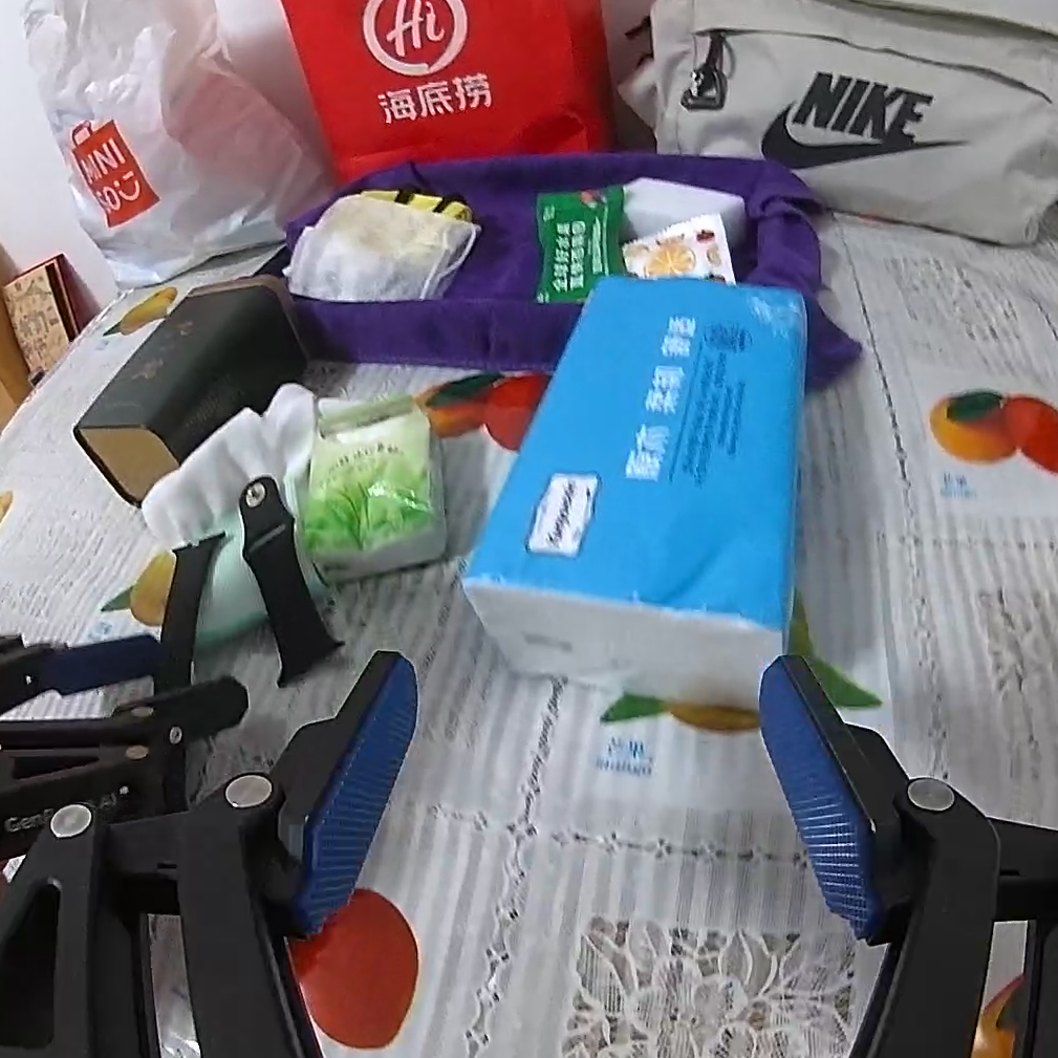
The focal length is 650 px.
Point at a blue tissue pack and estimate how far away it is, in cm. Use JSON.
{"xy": [659, 468], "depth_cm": 18.2}
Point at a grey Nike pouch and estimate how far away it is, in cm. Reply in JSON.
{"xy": [868, 101], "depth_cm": 33.7}
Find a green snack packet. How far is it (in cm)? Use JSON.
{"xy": [580, 242], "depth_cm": 35.1}
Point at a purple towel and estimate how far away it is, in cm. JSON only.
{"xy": [407, 326], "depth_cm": 31.5}
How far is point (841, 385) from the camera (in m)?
0.280
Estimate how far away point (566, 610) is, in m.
0.169
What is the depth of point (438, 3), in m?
0.354
